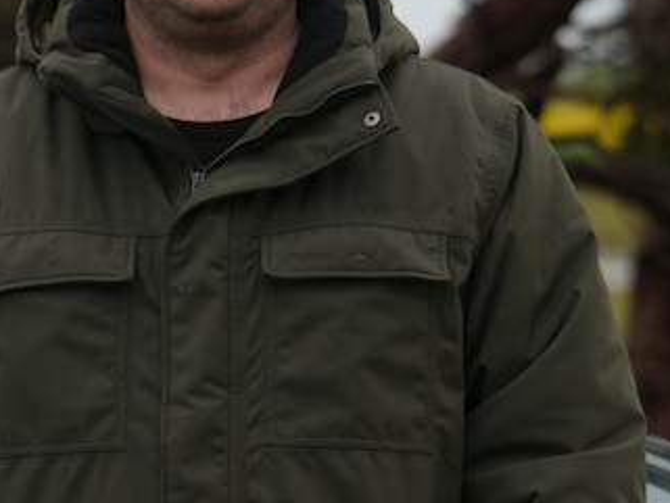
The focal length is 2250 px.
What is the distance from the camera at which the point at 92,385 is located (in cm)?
229

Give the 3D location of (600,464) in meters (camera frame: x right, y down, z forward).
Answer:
(0.26, 0.21, 2.28)

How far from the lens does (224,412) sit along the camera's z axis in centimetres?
227

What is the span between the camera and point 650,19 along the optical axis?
701cm

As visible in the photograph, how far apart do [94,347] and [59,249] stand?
0.11 m

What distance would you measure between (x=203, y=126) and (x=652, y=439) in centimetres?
113

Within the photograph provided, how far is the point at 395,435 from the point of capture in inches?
89.8

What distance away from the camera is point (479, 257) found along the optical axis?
235cm

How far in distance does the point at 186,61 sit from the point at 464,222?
0.37m

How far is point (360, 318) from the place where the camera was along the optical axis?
2286 millimetres

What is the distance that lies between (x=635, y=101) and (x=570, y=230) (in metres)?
4.81

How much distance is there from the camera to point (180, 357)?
2279mm

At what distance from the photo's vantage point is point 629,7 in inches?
289

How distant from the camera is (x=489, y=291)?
2.34m

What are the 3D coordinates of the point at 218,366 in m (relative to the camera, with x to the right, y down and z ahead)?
(-0.12, 0.12, 2.28)

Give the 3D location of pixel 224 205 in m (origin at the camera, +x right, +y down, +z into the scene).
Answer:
(-0.11, -0.05, 2.31)

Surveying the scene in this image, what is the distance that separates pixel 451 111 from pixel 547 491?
1.39ft

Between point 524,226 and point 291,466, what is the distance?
0.35 meters
